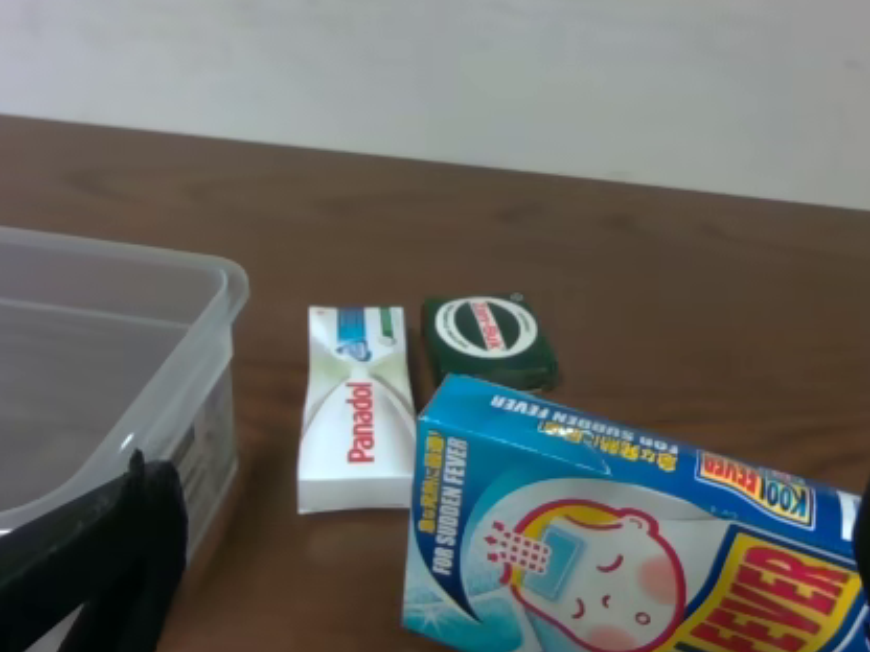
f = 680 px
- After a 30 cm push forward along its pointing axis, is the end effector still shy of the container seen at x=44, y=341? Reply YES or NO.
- NO
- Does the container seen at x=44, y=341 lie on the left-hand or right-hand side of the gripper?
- Left
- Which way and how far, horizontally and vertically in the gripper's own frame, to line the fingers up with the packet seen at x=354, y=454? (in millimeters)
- Left by 69 mm, then down by 112 mm
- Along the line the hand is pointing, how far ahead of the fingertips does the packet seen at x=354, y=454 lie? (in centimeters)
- 15.2 cm
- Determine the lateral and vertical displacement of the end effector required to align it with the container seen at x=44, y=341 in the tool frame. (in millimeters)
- Left by 206 mm, then down by 75 mm
